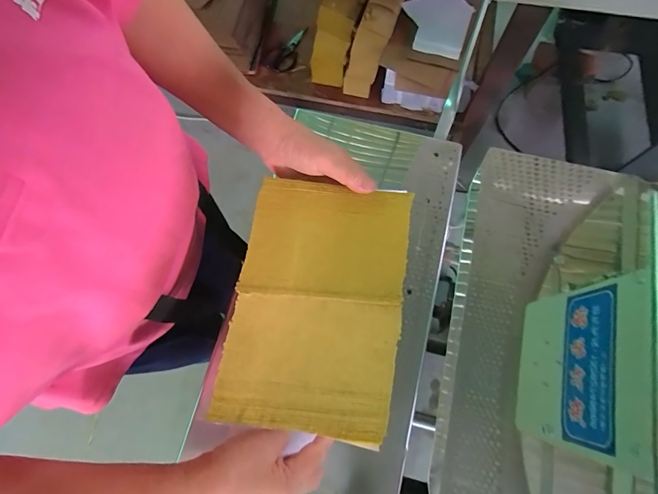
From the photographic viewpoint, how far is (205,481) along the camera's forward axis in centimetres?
30.2

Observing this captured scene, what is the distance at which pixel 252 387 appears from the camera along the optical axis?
0.33m

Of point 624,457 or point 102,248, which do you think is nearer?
point 102,248

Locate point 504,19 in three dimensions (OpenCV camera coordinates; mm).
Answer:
(404, -524, 838)

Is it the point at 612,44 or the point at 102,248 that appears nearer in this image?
the point at 102,248

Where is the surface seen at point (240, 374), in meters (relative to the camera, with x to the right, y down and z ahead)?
(-0.082, 0.117, 0.335)

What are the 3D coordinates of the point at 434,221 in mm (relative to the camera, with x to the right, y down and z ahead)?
(294, -70, 1011)

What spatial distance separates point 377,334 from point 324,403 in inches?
3.06

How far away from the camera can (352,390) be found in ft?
1.08

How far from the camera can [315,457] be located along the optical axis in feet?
1.16

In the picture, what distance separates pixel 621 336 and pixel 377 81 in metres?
0.77

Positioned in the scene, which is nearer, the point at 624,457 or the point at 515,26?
the point at 624,457

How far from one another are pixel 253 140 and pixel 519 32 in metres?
0.64

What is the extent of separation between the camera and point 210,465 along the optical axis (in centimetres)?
31.0

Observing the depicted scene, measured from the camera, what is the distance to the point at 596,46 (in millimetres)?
1261

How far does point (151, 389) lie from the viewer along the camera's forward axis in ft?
3.32

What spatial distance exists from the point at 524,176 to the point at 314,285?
2.383ft

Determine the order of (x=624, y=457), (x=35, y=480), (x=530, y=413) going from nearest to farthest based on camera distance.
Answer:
(x=35, y=480) → (x=624, y=457) → (x=530, y=413)

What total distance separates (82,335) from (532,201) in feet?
3.24

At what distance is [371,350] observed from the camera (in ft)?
1.11

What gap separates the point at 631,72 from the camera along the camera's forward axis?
53.05 inches

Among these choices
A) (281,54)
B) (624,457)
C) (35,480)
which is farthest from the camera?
(281,54)

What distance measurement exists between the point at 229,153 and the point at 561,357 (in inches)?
43.50
